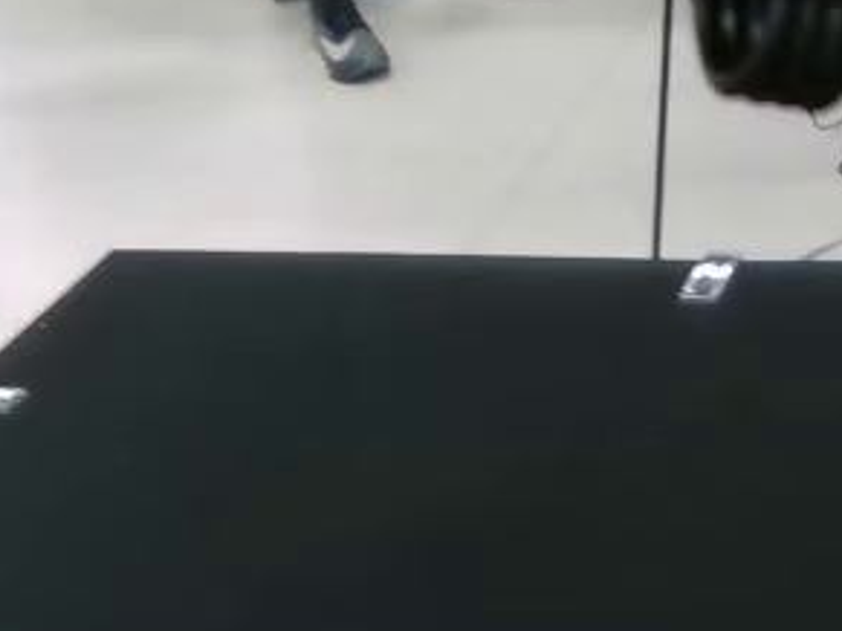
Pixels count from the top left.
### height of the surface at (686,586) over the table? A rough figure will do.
0.00 metres.

